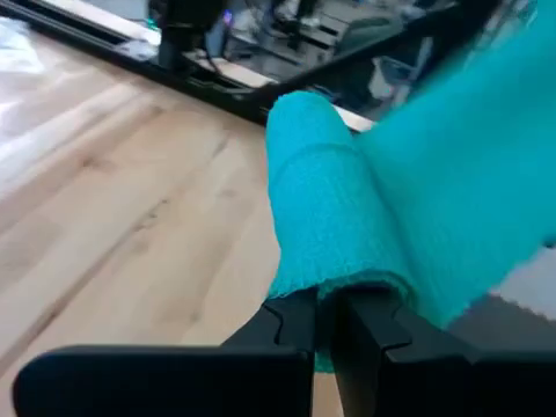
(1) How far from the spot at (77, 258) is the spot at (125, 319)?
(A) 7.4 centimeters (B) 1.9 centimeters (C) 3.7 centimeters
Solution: A
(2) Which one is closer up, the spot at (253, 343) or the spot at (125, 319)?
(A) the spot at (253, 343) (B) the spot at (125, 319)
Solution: A
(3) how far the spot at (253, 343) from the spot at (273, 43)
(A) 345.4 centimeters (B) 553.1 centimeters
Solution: A
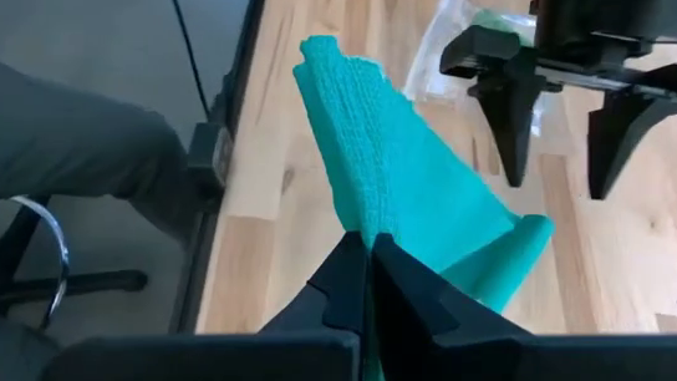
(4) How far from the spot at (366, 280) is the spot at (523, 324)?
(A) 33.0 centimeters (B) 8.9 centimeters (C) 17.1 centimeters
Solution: A
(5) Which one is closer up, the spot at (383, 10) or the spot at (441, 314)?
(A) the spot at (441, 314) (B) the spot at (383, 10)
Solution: A
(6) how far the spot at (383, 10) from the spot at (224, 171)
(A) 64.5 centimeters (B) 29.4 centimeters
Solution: B
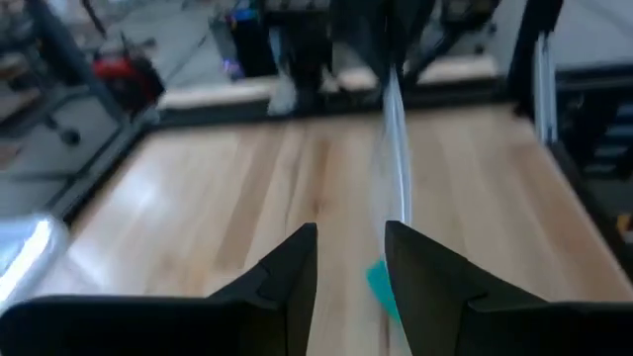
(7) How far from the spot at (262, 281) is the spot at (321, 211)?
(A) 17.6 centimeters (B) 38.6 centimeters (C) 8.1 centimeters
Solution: B
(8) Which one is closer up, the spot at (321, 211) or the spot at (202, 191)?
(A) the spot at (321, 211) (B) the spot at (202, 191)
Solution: A
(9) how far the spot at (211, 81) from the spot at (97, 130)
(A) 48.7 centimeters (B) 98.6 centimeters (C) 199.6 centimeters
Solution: B
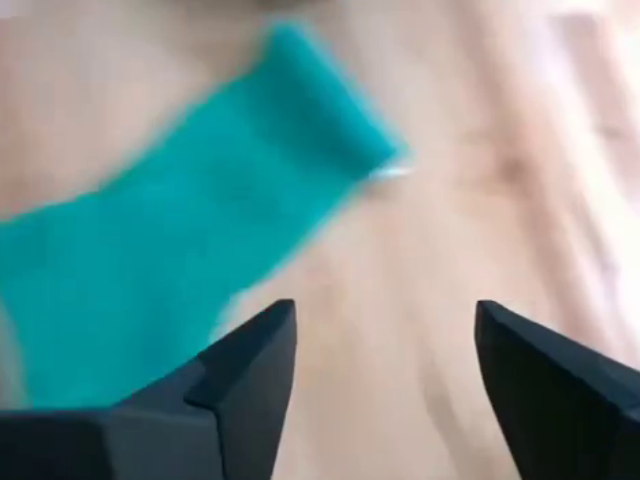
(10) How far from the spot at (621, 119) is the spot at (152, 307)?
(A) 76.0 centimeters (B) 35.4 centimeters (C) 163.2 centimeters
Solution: B
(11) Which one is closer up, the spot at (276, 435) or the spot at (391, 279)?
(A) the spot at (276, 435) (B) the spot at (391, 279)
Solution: A
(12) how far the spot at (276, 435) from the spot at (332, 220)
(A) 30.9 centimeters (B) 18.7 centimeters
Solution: B
